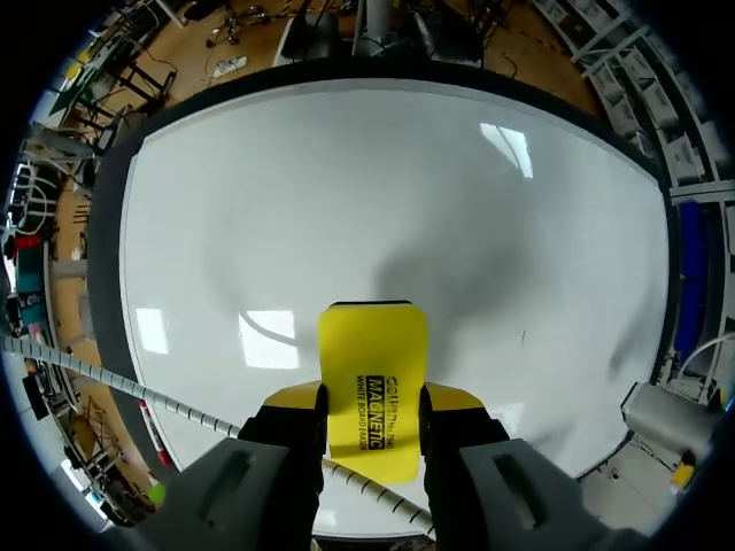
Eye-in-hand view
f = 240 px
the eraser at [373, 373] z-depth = 3.8 inches
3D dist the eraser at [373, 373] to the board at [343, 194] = 5.3 inches
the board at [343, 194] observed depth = 6.9 inches
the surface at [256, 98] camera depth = 6.5 inches
